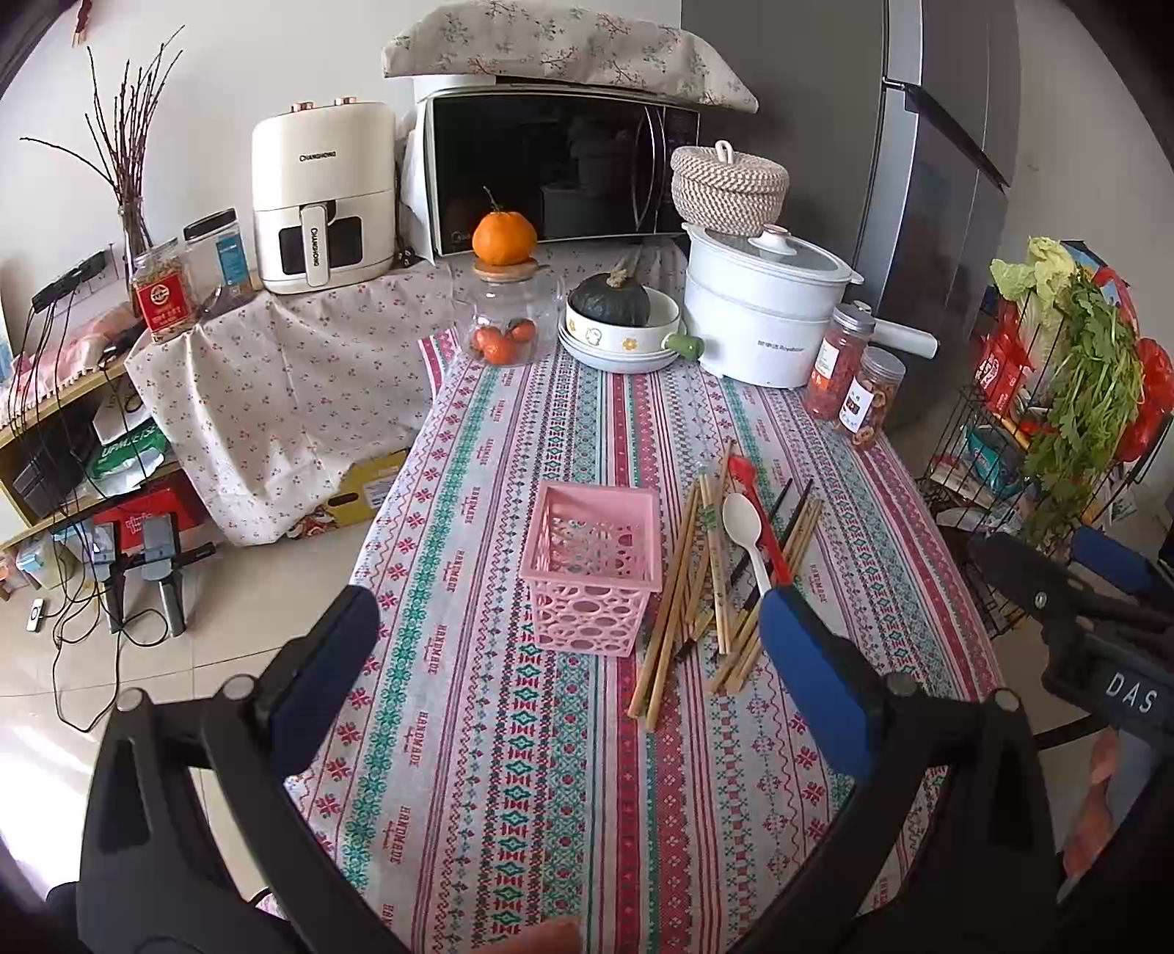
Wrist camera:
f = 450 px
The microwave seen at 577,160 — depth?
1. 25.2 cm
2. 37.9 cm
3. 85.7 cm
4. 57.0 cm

4

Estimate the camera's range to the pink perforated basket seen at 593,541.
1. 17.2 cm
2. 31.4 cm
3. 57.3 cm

2

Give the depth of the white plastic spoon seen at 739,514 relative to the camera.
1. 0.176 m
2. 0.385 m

2

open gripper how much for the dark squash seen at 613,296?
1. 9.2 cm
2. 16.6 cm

1

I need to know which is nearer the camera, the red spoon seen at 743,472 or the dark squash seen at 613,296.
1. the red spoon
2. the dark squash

1

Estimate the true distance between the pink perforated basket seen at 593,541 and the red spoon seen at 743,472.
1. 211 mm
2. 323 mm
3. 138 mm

1

